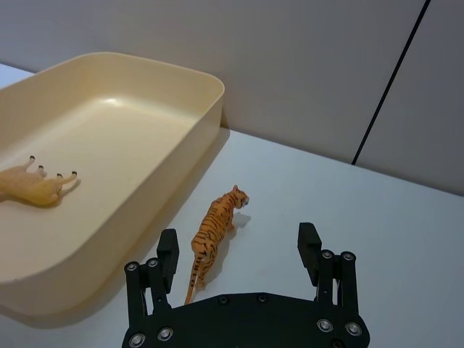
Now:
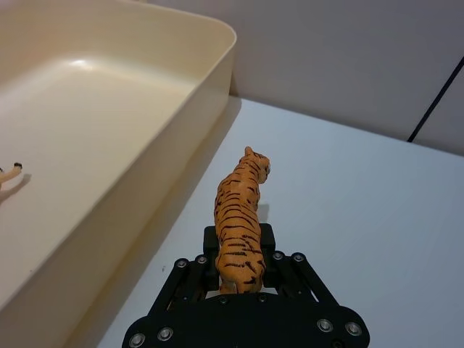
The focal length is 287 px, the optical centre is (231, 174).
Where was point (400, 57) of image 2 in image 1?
[337, 105]
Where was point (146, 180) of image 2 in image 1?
[160, 182]
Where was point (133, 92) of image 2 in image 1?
[150, 123]
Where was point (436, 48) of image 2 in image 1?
[358, 100]
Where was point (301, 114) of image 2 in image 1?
[274, 142]
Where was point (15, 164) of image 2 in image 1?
[72, 172]
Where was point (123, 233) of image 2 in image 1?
[145, 214]
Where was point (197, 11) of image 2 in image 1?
[199, 69]
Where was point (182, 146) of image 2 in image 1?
[184, 163]
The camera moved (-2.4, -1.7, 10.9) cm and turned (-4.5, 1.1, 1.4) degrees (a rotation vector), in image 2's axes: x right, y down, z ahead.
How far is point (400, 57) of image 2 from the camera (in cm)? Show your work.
In image 1: (337, 105)
Lens distortion: small
Without the rotation = (337, 105) rotated by (4.5, -1.1, -1.4) degrees = (331, 79)
Shift in x = 331 - 400 = -69 px
Pixels from centre = 331 - 231 = 100 px
Depth = (focal length × move right - pixels from centre × move ahead) / shift = (287 × (-2.4) - 100 × 10.9) / (-69) = (-688.8 - 1090) / (-69) = -1778.8 / (-69) = 25.8 cm
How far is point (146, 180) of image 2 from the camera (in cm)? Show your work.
In image 1: (160, 182)
Lens distortion: small
Without the rotation = (160, 182) rotated by (4.5, -1.1, -1.4) degrees = (154, 161)
Shift in y = 161 - 180 = -19 px
Pixels from centre = 161 - 174 = -13 px
Depth = (focal length × move down - pixels from centre × move ahead) / shift = (287 × (-1.7) - (-13) × 10.9) / (-19) = (-487.9 - (-141.7)) / (-19) = -346.2 / (-19) = 18.2 cm
